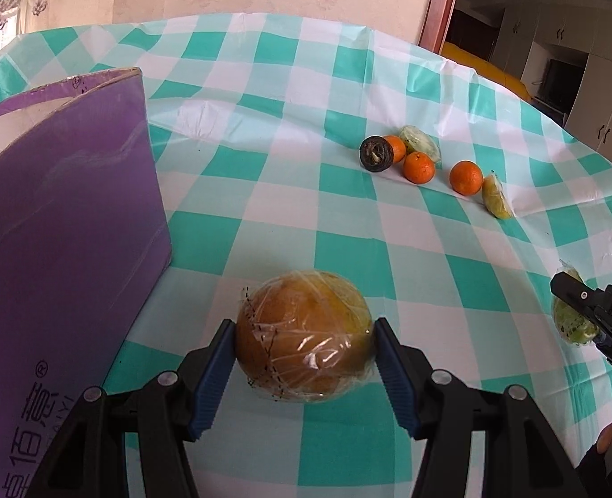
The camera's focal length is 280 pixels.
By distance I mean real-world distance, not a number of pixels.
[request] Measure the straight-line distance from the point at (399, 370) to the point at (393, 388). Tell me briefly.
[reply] Somewhere around 1.0 centimetres.
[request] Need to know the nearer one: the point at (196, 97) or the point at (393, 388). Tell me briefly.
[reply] The point at (393, 388).
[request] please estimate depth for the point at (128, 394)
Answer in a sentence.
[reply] I'd say 6.5 centimetres.
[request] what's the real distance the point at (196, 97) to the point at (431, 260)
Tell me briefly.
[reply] Looks like 30.3 centimetres.
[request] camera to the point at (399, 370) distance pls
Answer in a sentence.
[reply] It's 7.6 centimetres away.
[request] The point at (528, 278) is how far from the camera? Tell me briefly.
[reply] Roughly 21.8 centimetres from the viewpoint.
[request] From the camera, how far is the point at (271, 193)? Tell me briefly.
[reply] Roughly 23.8 centimetres from the viewpoint.
